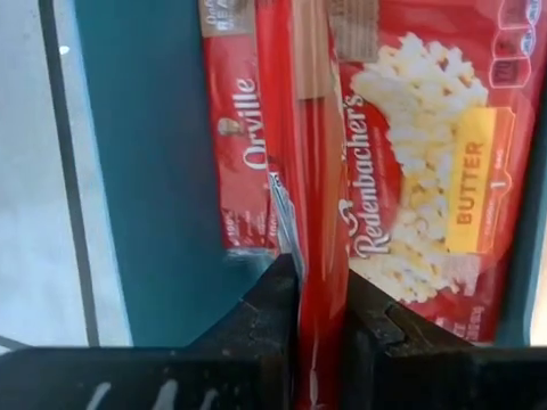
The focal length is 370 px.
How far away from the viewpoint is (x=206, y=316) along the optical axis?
22.6 centimetres

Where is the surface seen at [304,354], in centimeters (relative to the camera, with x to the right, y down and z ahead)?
(0.7, 3.1, 7.7)

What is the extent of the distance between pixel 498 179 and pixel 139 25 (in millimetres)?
169

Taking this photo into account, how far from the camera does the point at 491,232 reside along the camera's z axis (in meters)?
0.15

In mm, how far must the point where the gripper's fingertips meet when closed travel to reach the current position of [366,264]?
63

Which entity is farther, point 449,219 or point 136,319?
point 136,319

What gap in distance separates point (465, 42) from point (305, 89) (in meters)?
0.10

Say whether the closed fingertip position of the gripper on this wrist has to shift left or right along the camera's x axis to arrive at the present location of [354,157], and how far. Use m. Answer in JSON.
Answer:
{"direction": "right", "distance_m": 0.023}

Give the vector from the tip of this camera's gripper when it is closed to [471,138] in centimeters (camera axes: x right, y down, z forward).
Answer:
(6.7, -4.7, 3.5)

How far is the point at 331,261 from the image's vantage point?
77 millimetres

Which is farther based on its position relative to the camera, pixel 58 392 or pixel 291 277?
pixel 291 277

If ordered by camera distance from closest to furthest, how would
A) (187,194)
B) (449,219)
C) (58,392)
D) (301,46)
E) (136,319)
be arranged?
(58,392) < (301,46) < (449,219) < (136,319) < (187,194)

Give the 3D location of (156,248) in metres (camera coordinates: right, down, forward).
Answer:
(-0.061, 0.023, 0.194)

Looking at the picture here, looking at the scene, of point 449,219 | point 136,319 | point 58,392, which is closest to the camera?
point 58,392

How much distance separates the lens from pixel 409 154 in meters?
0.15

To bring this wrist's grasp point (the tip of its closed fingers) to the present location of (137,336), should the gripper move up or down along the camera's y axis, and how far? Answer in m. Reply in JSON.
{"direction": "down", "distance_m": 0.046}

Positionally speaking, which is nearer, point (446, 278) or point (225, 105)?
point (446, 278)

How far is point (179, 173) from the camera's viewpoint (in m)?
0.20

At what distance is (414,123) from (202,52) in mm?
127

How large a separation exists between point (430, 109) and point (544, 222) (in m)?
0.07

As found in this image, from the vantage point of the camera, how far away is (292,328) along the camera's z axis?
0.07 m

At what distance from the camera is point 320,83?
0.07 meters

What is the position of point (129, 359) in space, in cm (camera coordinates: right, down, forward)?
(-1.4, 1.5, 3.5)

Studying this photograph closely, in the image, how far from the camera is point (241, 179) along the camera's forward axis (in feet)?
0.75

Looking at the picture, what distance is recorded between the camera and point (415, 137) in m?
0.15

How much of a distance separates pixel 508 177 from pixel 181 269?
6.56 inches

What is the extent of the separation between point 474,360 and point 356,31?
13.7cm
